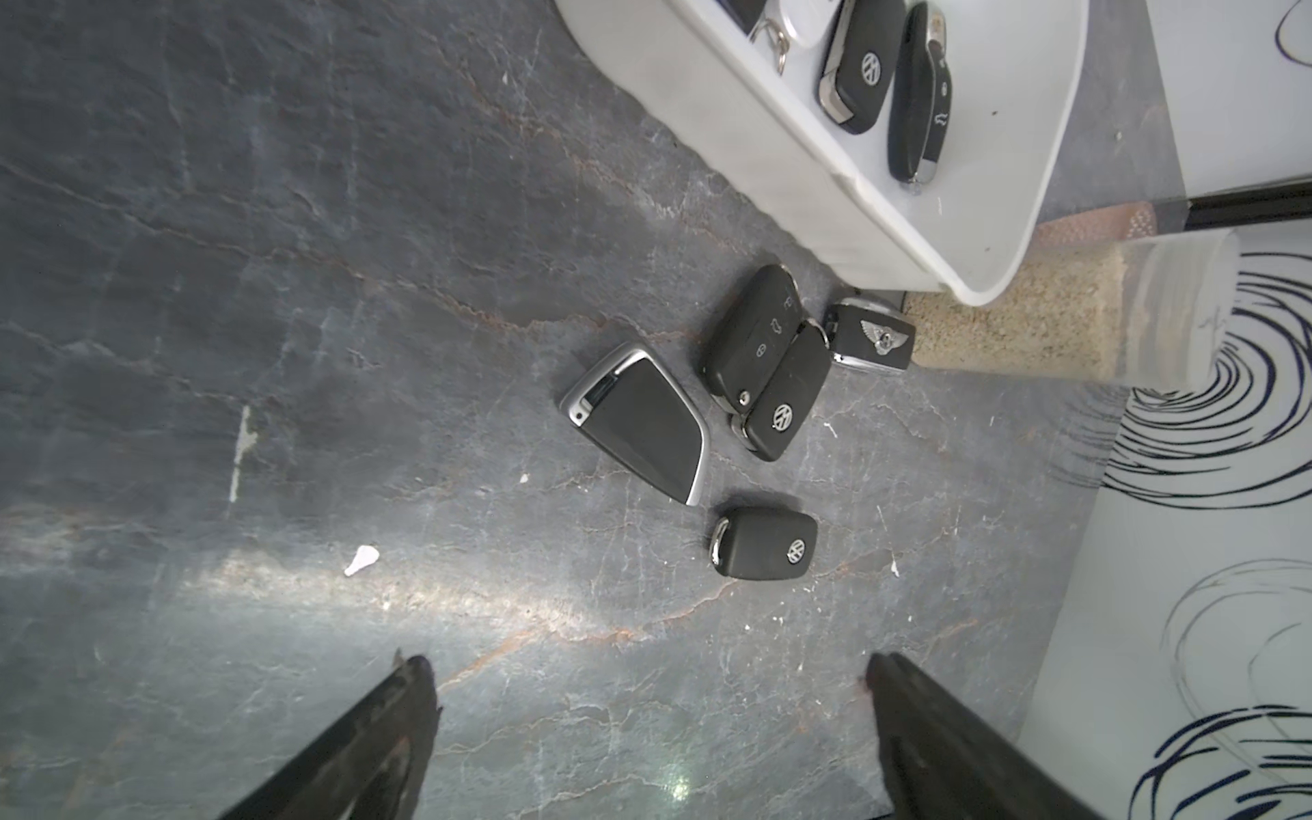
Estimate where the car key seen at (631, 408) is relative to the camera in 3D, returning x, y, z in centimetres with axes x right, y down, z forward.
-0.7, -0.2, 17.7

